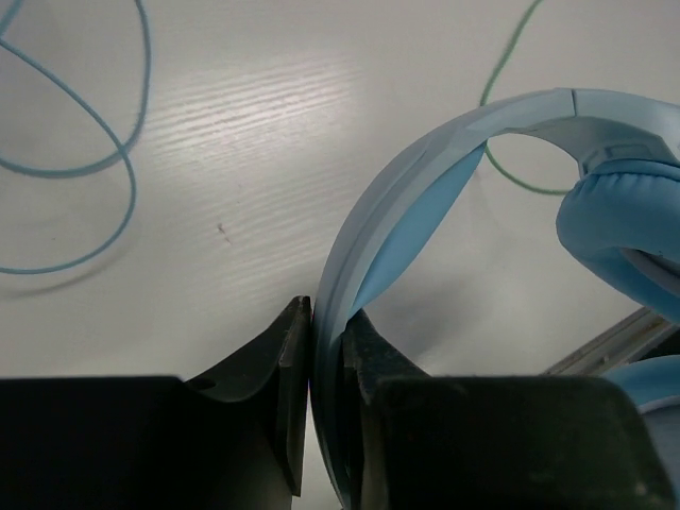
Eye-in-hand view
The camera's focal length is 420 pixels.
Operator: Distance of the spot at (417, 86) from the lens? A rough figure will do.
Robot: ~30cm
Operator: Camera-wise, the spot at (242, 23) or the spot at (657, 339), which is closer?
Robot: the spot at (242, 23)
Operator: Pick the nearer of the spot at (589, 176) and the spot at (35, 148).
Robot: the spot at (589, 176)
